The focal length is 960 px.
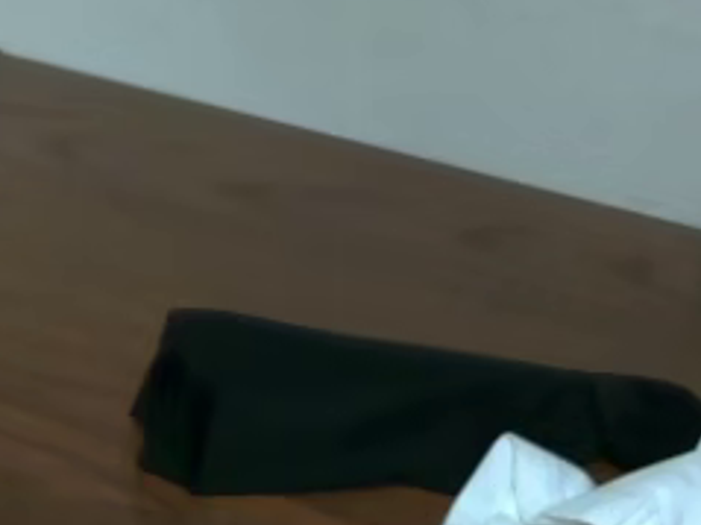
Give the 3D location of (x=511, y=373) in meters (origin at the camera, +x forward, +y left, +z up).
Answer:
(0.393, -0.068, -0.046)

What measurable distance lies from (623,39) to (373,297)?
234 millimetres

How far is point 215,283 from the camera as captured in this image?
453mm

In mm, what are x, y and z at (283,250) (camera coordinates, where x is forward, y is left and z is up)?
(491, 33, 6)

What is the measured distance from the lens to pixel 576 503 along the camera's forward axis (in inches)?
13.09

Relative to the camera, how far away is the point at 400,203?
0.563m

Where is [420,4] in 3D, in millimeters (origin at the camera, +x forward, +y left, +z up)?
(578, -44, 156)

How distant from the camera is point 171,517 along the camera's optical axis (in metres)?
0.324

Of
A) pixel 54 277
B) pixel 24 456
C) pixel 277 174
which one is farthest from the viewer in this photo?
pixel 277 174

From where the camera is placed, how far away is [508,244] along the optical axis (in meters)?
0.544

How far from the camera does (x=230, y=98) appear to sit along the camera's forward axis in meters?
0.631

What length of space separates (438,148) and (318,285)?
0.187m

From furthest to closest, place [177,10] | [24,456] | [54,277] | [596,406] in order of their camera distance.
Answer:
[177,10] → [54,277] → [596,406] → [24,456]

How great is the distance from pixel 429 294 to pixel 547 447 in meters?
0.132

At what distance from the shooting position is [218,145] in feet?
1.917

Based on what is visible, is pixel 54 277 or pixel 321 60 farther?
pixel 321 60

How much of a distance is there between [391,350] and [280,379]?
5.9 cm

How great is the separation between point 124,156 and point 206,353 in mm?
206

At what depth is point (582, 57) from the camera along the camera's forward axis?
1.878ft

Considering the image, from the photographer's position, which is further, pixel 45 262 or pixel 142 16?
pixel 142 16

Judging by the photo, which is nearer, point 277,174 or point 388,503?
point 388,503

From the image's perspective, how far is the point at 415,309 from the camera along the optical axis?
46.6 centimetres

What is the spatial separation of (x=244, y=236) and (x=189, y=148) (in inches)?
4.06
